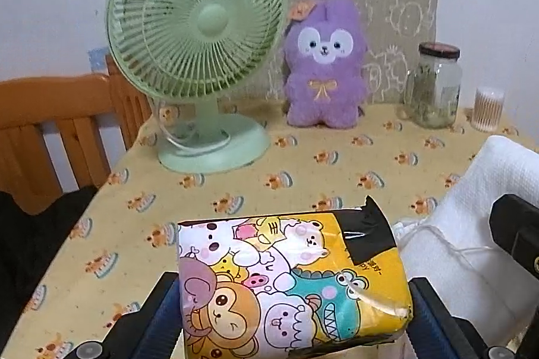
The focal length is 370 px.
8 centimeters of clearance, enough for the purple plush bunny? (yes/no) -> No
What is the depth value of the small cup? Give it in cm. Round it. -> 57 centimeters, roughly.
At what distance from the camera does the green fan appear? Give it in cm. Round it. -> Approximately 34 centimeters.
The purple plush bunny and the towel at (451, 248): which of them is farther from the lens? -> The farther one is the purple plush bunny.
